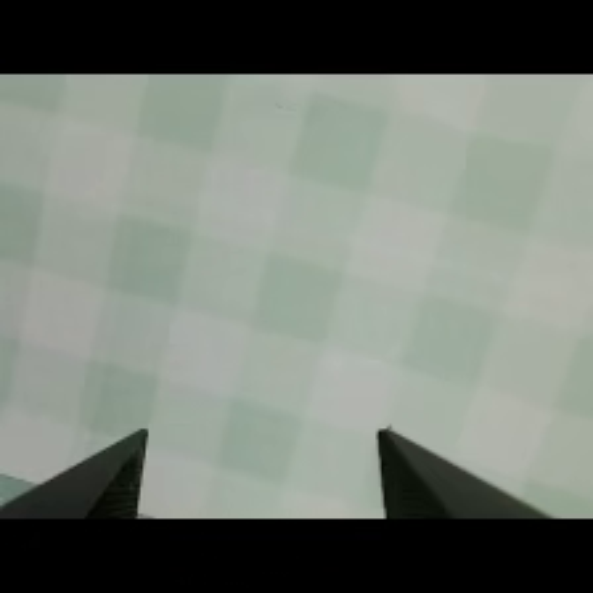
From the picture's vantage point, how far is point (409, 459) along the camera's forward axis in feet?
0.554

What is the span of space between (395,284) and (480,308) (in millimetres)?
43

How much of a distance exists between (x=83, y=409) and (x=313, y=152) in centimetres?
18.4

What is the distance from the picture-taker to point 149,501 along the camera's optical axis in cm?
34.0

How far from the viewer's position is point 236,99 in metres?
0.297

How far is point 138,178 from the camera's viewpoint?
1.012 feet

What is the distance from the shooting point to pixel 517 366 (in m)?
0.305

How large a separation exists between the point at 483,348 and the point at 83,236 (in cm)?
21.2

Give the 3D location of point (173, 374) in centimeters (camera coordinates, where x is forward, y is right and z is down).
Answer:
(32.6, -4.5, 2.4)

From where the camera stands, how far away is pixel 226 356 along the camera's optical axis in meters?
0.321

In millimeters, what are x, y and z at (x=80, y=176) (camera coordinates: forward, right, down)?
(311, -90, -79)

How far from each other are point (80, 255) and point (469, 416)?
0.719 feet

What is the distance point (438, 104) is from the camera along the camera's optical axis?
0.286 metres

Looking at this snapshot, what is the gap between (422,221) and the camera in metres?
0.297

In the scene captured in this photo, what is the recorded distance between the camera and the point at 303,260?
30.7cm

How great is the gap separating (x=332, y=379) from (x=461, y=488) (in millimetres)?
171

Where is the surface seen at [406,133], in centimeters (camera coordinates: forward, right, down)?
(29.1, 7.1, -9.4)

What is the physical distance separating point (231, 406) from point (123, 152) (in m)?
0.143
